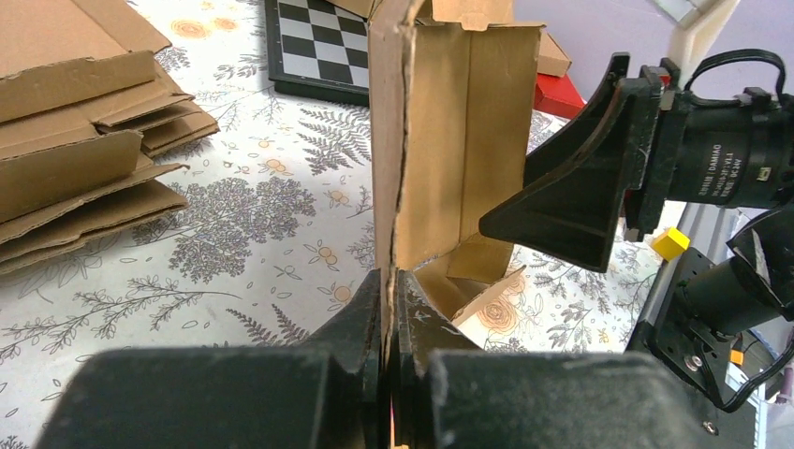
[request] If something struck the cardboard at (67, 63) on its right as seen in the photo, would the cardboard at (67, 63) move toward the middle or the edge of the frame?
[reply] The edge.
[request] Which of the image's two halves, left or right, should you print if you want the small yellow block at (670, 243) in the print?
[reply] Right.
